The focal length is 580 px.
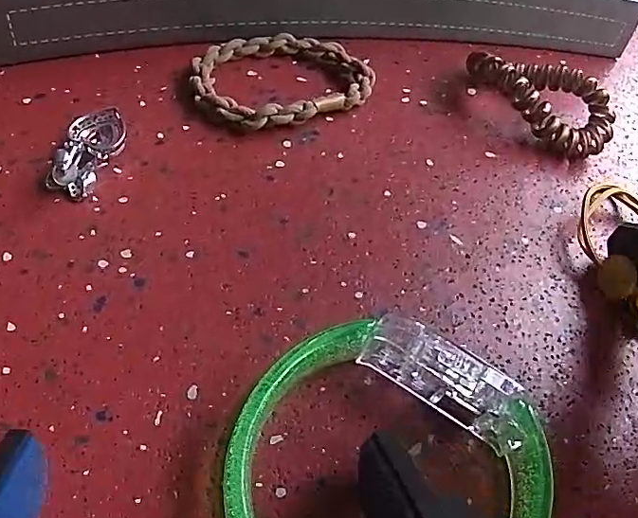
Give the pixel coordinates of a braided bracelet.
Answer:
[280, 80]

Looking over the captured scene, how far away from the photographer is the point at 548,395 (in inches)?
5.82

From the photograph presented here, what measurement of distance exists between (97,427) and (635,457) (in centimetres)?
14.4

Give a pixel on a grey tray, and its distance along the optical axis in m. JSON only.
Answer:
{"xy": [306, 24], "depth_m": 0.206}

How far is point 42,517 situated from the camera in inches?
4.22

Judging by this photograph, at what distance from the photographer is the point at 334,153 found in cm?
18.1

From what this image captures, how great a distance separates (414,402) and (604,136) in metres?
0.13

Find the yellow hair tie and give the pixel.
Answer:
(619, 279)

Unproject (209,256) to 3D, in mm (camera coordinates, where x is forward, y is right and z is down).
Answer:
(153, -29, -1)

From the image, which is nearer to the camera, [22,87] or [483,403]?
[483,403]

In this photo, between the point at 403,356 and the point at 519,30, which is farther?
the point at 519,30

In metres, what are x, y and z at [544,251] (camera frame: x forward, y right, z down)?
(0.176, 0.072, -0.003)

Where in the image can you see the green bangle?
[241, 491]

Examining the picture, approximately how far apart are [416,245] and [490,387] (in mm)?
52

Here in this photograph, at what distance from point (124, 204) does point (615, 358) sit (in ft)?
0.50

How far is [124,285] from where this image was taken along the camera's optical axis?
143 mm

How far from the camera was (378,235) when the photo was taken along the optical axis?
0.17 m

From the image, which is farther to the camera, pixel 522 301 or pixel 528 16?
pixel 528 16

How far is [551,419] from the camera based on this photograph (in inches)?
5.67

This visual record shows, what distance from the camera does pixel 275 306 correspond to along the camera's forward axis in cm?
14.7

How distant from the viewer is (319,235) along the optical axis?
0.16 meters
